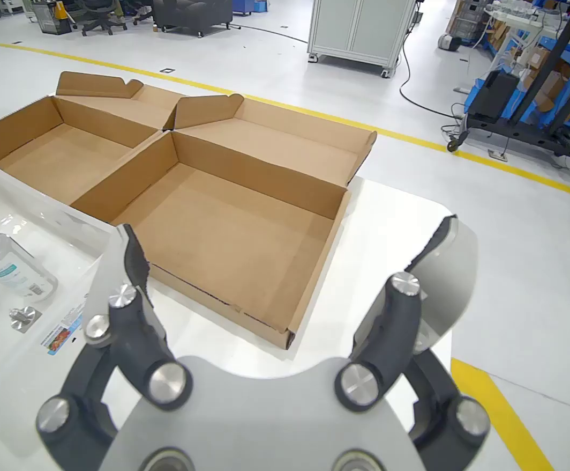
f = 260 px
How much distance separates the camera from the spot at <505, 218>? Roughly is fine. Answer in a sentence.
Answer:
The spot at <505, 218> sits about 123 cm away.
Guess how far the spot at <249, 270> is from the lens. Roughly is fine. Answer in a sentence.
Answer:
The spot at <249, 270> sits about 35 cm away.
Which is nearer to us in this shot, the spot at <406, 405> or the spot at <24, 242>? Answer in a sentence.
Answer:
The spot at <406, 405> is in front.
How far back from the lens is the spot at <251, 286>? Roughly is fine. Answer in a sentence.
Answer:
I'd say 33 cm.
